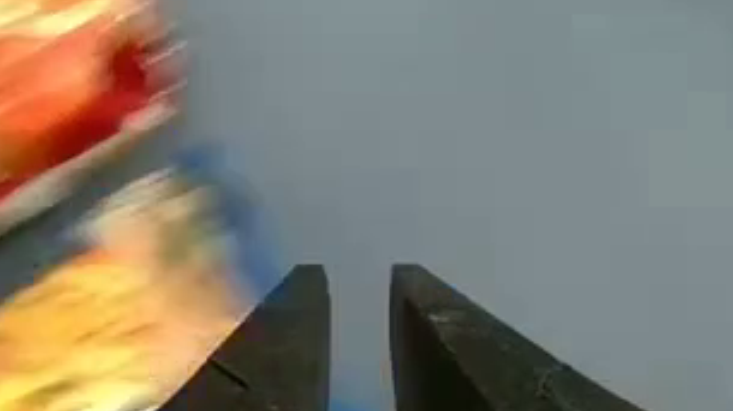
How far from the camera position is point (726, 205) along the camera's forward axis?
0.186 metres

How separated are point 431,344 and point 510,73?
128 millimetres

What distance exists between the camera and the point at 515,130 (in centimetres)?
19.5

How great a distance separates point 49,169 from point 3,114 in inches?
0.58

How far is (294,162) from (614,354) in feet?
0.278

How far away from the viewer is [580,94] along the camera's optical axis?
197 millimetres

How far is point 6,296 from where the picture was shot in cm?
18.4

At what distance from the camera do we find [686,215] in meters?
0.186

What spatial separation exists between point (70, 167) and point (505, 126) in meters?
0.103

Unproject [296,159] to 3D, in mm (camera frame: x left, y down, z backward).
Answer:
(18, -11, -194)

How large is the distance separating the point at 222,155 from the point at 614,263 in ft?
0.314

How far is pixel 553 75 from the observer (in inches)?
7.83

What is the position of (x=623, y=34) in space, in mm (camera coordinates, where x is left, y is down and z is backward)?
(-64, -43, -202)

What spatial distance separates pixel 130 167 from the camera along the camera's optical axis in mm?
194

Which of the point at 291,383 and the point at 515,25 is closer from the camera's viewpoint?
the point at 291,383

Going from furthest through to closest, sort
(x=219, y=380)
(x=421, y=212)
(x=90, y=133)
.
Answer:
(x=421, y=212) → (x=90, y=133) → (x=219, y=380)

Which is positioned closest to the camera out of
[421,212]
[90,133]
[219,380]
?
[219,380]

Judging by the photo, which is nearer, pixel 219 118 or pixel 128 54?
pixel 128 54

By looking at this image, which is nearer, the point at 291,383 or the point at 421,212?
the point at 291,383

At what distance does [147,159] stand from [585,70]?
4.39 inches

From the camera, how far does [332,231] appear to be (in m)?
0.187

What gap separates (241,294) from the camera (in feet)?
0.582

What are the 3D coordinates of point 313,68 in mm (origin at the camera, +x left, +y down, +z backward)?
(14, -36, -202)
